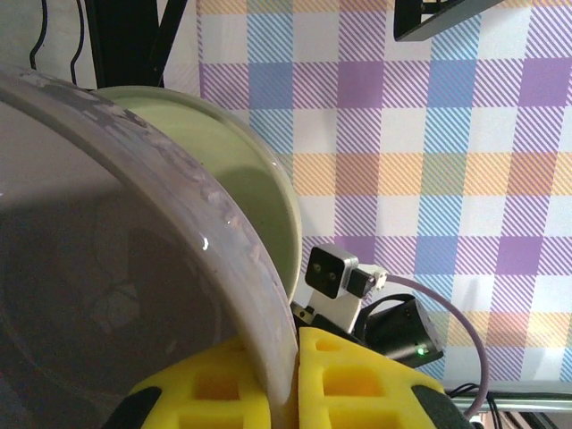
Input: Depth reading at the surface at (480,80)? Tell me briefly.
Output: About 67.0 centimetres from the camera.
Input: Let me know the depth of the surface at (214,367). Tell me briefly.
Output: That's 7.0 centimetres.
Input: How far away from the viewer does the surface at (395,323) sit? Tell me briefly.
Output: The camera is 35.9 centimetres from the surface at (395,323).
